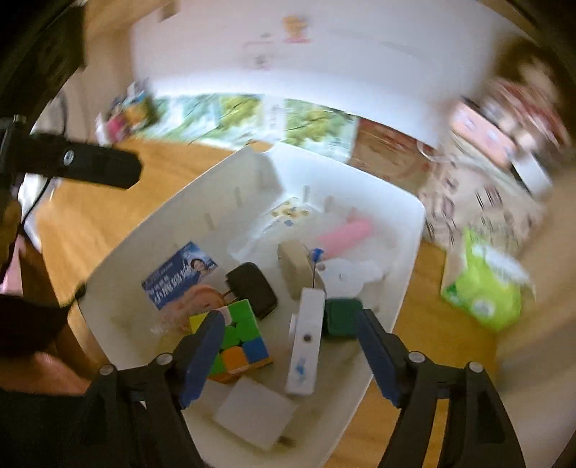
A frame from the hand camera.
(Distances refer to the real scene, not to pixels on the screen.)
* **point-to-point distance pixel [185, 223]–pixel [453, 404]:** 288 millimeters
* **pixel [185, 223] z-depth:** 248 millimeters
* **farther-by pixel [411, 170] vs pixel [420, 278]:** 77 millimeters
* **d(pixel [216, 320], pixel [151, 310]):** 146 millimeters
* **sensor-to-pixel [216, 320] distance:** 95 millimeters
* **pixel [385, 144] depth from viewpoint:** 353 millimeters
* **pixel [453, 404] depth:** 49 millimeters
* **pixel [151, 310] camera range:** 189 millimeters
